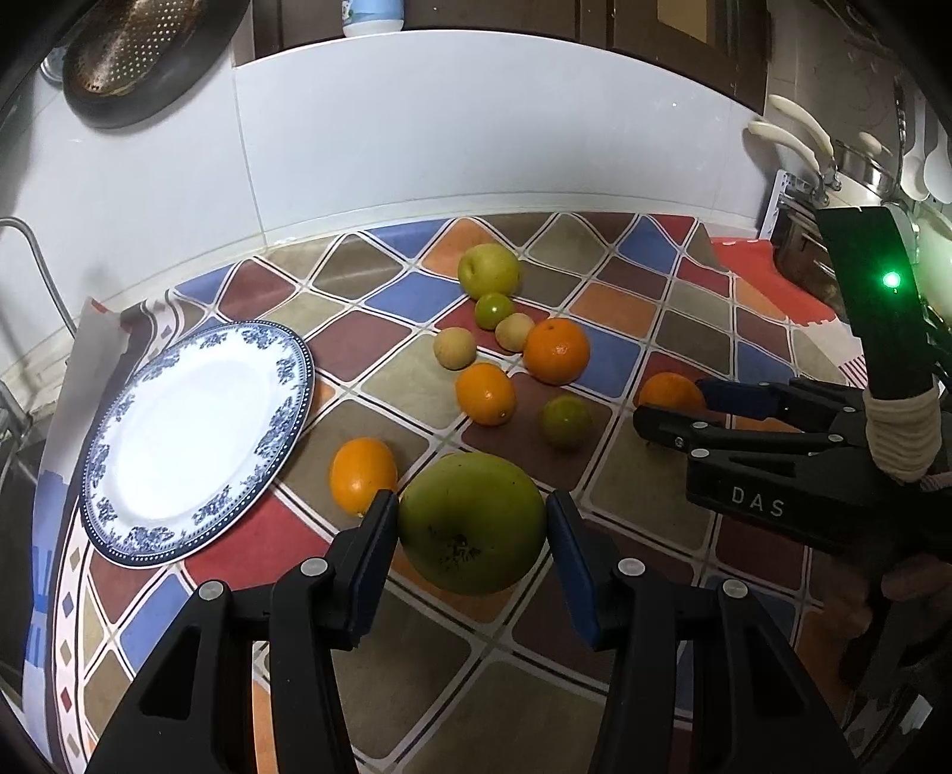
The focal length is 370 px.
<question>open gripper how much for the large green apple @ <470, 522>? Tell me briefly.</question>
<answer>The large green apple @ <470, 522> measures 45 mm across.</answer>
<question>Is the orange @ <484, 390> more than 80 mm wide, edge to edge? Write 1 for yes and 0 for no.</question>
<answer>0</answer>
<question>How far does the camera sit from the orange @ <484, 390>? Tell me briefly.</question>
<answer>The range from the camera to the orange @ <484, 390> is 190 mm.</answer>
<question>Compute the depth of the blue-rimmed white plate in camera coordinates. Tell me briefly.</question>
<answer>Measured from the camera, the blue-rimmed white plate is 196 mm away.</answer>
